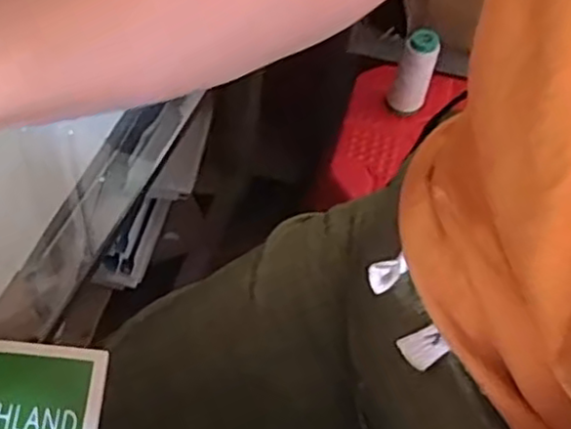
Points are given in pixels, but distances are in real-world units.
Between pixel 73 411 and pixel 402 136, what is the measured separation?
0.720 meters

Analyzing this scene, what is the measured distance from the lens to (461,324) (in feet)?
1.027

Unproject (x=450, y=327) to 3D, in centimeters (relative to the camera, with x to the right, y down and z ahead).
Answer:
(7.1, 5.2, 31.5)

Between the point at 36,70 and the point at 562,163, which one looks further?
the point at 36,70

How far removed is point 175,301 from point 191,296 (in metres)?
0.013

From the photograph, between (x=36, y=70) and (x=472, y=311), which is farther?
(x=472, y=311)

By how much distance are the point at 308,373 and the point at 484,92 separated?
24.5 centimetres

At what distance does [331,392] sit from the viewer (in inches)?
18.14

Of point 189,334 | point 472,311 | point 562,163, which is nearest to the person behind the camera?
point 562,163

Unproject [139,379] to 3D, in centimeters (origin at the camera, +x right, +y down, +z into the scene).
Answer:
(-10.0, 11.3, 44.8)

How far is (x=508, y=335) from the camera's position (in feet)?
0.947

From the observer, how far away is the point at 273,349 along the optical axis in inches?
18.12

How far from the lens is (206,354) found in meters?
0.458

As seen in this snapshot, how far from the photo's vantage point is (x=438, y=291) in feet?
1.076

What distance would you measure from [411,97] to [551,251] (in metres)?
0.767

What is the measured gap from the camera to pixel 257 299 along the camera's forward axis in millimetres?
469

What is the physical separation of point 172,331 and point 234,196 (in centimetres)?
72.8

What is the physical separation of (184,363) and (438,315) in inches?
7.81

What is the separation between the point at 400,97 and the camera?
39.13 inches

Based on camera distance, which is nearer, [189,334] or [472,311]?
[472,311]

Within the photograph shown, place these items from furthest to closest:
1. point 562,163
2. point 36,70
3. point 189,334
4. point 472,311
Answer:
point 189,334, point 472,311, point 36,70, point 562,163

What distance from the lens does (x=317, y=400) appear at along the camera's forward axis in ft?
1.521

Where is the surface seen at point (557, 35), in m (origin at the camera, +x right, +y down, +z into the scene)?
(0.079, -0.052, 0.234)
